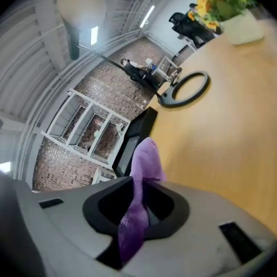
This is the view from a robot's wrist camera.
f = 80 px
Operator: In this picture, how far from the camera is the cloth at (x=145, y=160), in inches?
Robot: It's about 4.2 inches away.
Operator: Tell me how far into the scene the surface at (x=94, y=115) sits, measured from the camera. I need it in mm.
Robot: It's about 1956 millimetres away.
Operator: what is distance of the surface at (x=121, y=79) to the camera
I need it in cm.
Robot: 233.2 centimetres from the camera.
